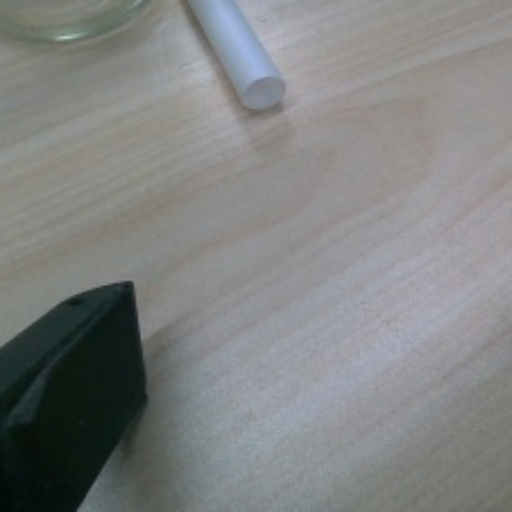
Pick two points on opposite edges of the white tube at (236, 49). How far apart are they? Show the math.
Real span ≈ 1.1 cm
Edges: (220, 59), (256, 39)
Span in pixels = √((256 − 220)² + (59 − 39)²) = 41 px
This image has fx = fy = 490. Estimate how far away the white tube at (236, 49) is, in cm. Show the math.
Depth = focal length × real span ÷ span in pixels = 490 × 1.1 ÷ 41 = 13.1 cm
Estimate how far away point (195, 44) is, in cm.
14.5
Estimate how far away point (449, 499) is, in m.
0.088
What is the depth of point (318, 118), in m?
0.131
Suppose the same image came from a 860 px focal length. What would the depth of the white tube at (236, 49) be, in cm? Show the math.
Depth = focal length × real span ÷ span in pixels = 860 × 1.1 ÷ 41 = 23.1 cm
